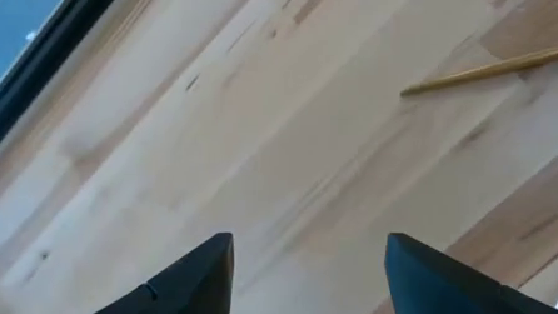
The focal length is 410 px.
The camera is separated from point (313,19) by 0.297 metres.
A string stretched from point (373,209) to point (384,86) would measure 0.083 metres.
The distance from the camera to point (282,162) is 0.293 metres.
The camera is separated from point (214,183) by 0.307 metres.
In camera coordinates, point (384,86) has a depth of 0.277 metres.
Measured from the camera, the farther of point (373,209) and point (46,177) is point (46,177).
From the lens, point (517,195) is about 0.245 metres away.
